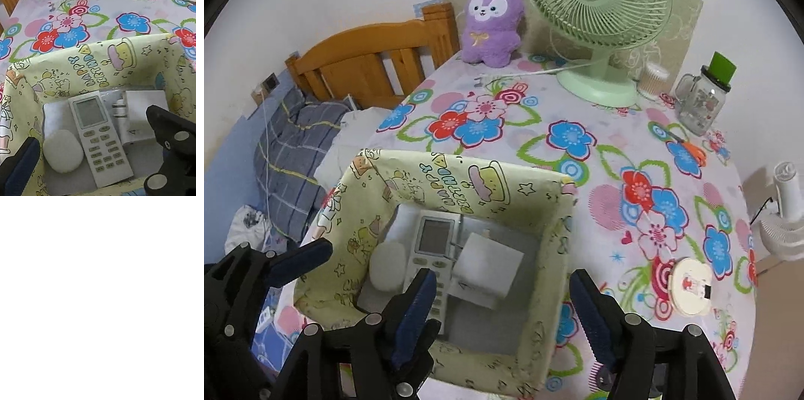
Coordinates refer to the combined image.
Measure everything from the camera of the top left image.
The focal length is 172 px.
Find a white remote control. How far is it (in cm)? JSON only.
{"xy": [98, 135], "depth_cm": 19.7}
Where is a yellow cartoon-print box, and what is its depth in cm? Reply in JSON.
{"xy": [87, 71], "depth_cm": 19.9}
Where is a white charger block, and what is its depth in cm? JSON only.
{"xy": [140, 118], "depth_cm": 16.8}
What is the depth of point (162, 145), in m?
0.082
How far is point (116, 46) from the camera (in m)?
0.181
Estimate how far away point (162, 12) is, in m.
0.360
